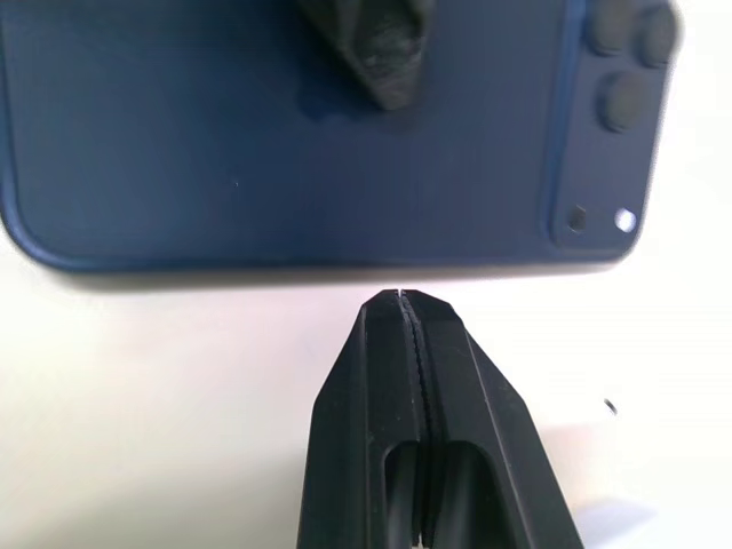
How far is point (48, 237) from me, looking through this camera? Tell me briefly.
Maybe 87 mm.
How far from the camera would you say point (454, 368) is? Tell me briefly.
Approximately 67 mm.
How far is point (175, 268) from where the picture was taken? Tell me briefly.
About 97 mm.
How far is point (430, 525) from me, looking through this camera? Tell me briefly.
63 mm from the camera.
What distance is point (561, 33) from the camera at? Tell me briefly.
I'd say 136 mm.
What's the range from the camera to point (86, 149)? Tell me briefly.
89 mm, roughly.
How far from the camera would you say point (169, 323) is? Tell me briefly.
97 mm.
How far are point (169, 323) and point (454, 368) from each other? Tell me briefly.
The distance is about 63 mm.
